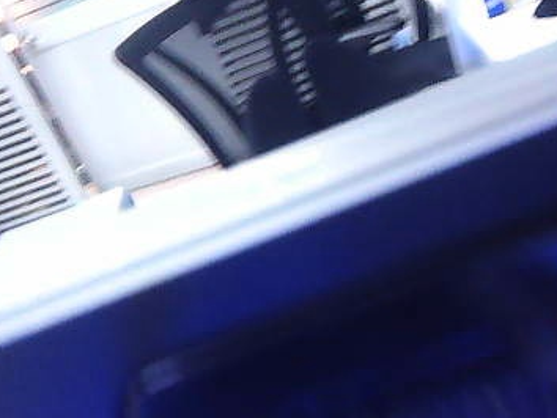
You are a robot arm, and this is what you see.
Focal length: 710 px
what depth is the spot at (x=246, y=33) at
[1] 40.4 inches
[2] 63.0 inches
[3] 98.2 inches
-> [1] 40.4 inches
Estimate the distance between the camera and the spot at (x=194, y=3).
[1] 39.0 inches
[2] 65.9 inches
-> [1] 39.0 inches
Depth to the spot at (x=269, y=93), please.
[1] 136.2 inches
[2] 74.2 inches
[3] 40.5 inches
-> [3] 40.5 inches
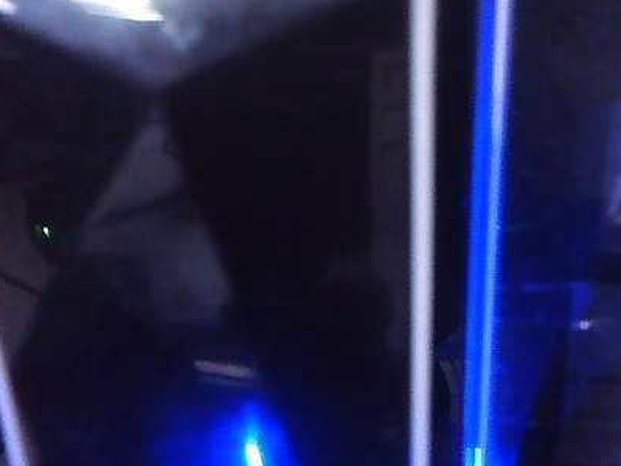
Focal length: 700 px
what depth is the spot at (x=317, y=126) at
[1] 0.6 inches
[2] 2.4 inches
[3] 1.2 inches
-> [2] 2.4 inches
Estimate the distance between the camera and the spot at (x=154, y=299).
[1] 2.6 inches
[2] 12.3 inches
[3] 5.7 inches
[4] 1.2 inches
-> [1] 2.6 inches
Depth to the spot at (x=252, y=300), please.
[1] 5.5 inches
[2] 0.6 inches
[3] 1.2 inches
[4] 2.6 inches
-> [4] 2.6 inches
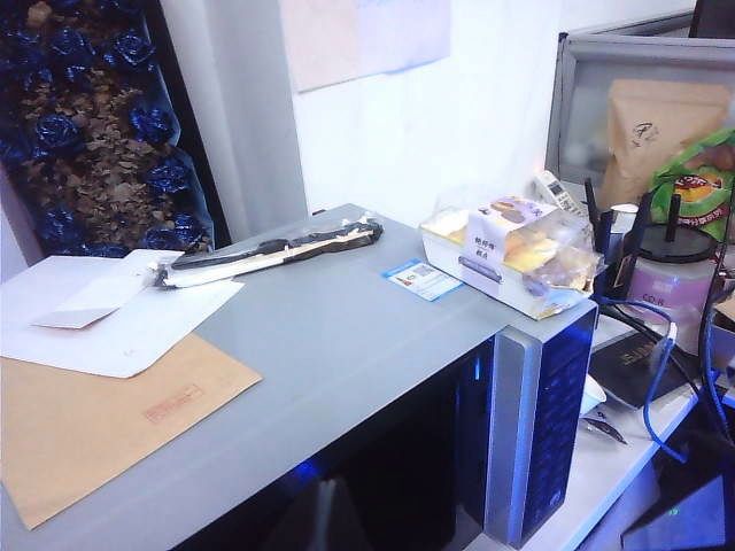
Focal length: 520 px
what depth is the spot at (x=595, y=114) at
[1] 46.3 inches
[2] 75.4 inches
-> [1] 46.3 inches
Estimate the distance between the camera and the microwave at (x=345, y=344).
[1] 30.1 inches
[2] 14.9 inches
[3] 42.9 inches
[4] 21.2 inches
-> [2] 14.9 inches
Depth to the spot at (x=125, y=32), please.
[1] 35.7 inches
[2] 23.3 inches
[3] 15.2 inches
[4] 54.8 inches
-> [2] 23.3 inches
